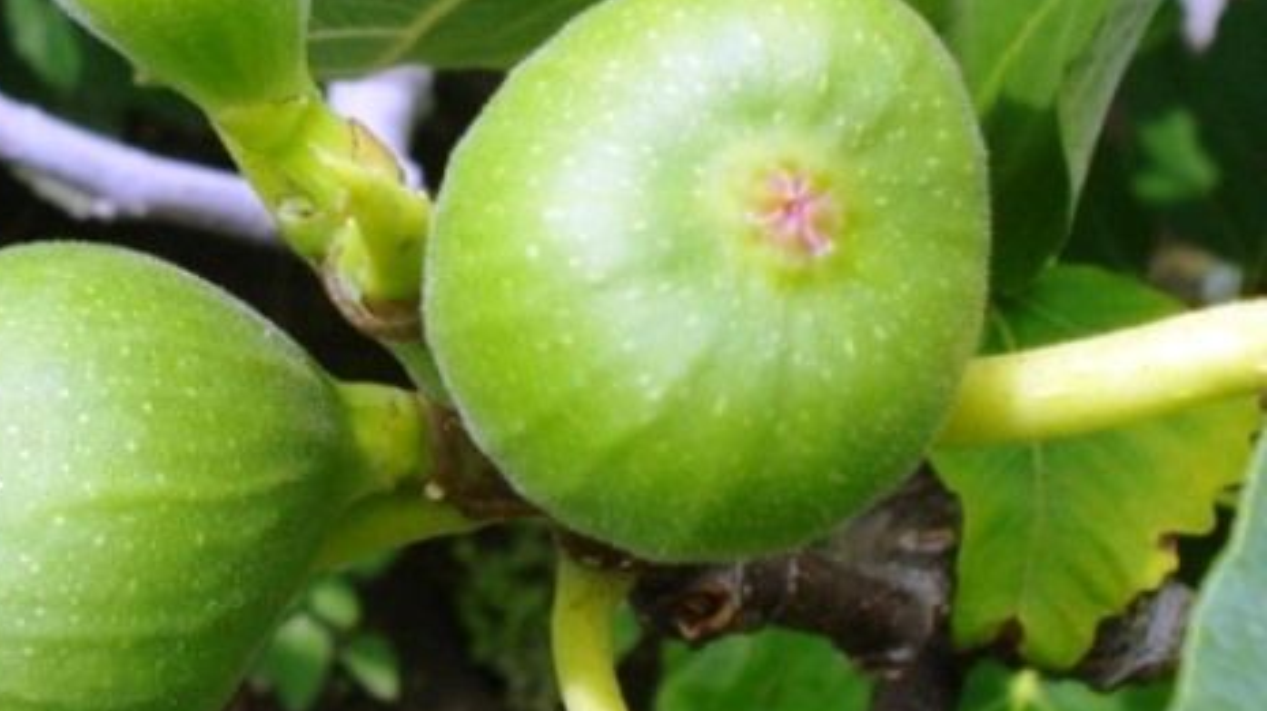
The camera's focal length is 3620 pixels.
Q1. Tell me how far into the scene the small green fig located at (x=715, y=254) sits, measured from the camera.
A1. 226 millimeters

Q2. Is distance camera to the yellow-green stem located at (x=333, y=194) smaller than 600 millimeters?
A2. yes

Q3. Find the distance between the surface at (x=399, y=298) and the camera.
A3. 257 millimeters

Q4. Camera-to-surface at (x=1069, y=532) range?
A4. 327 millimeters

